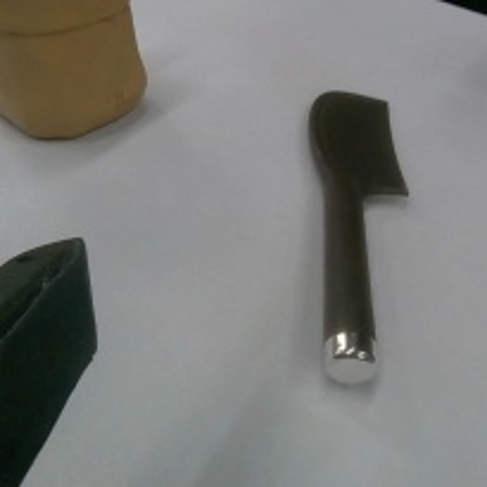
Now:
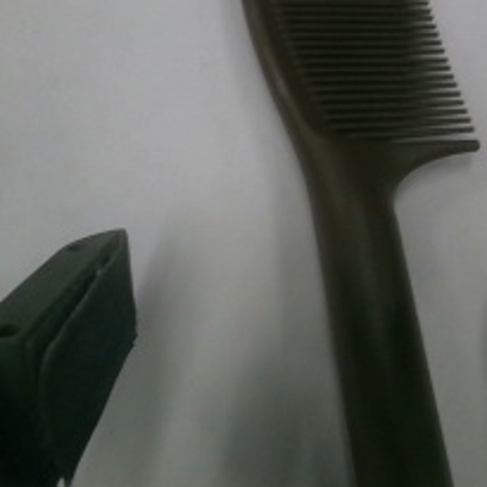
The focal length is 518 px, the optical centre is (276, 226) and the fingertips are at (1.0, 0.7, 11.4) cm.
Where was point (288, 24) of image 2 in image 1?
[325, 126]
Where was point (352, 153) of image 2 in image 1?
[345, 176]
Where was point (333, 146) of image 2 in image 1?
[336, 173]
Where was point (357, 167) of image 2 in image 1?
[346, 181]
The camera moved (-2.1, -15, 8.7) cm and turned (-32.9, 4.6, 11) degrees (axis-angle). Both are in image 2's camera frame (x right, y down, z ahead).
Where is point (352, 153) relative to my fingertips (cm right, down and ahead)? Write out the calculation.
In image 1: (345, 176)
Lens distortion: small
With the camera's turn undone = (345, 176) rotated by (32.9, -4.6, -11) degrees = (267, -194)
Disparity in y = -194 - 153 = -347 px
Pixels from centre = -194 - 226 = -420 px
Depth = (focal length × move down - pixels from centre × move ahead) / disparity = (518 × (-15) - (-420) × 8.7) / (-347) = (-7770 - (-3654)) / (-347) = -4116 / (-347) = 11.9 cm
Right of the camera = (x - centre x) × depth / focal length = (352 - 276) × 11.9 / 518 = 1.7 cm
Down from the camera = (y - centre y) × depth / focal length = (153 - 226) × 11.9 / 518 = -1.7 cm
From the fingertips = (right, down, depth) - fingertips = (1.7, -1.7, 11.9) - (1.0, 0.7, 11.4) = (0.7, -2.4, 0.5) cm
Would the fingertips close on that exact spot? no
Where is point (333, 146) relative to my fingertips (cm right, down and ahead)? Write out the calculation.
In image 1: (336, 173)
Lens distortion: small
With the camera's turn undone = (336, 173) rotated by (32.9, -4.6, -11) degrees = (255, -197)
Disparity in y = -197 - 146 = -343 px
Pixels from centre = -197 - 226 = -423 px
Depth = (focal length × move down - pixels from centre × move ahead) / disparity = (518 × (-15) - (-423) × 8.7) / (-343) = (-7770 - (-3680.1)) / (-343) = -4089.9 / (-343) = 11.9 cm
Right of the camera = (x - centre x) × depth / focal length = (333 - 276) × 11.9 / 518 = 1.3 cm
Down from the camera = (y - centre y) × depth / focal length = (146 - 226) × 11.9 / 518 = -1.8 cm
From the fingertips = (right, down, depth) - fingertips = (1.3, -1.8, 11.9) - (1.0, 0.7, 11.4) = (0.3, -2.5, 0.5) cm
Would the fingertips close on that exact spot? no
